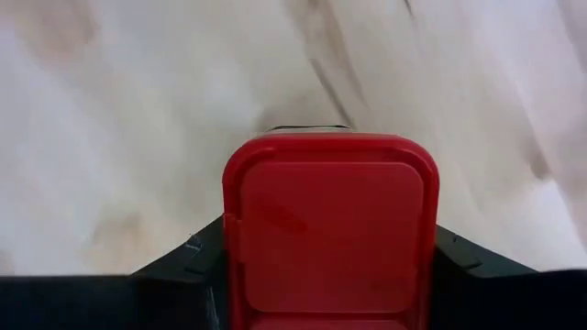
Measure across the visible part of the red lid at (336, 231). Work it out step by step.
True span ≈ 4.8 cm
Edge pixels: (226, 231), (433, 231)
Span in pixels = 433 − 226 = 207 px
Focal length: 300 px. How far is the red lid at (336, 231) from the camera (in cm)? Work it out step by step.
Distance = focal length × true span ÷ span in pixels = 300 × 4.8 ÷ 207 = 7.0 cm
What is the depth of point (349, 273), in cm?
7.0
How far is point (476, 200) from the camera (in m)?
0.167
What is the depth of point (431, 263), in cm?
6.9
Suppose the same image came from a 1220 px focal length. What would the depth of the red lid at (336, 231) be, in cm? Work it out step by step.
Distance = focal length × true span ÷ span in pixels = 1220 × 4.8 ÷ 207 = 28.3 cm
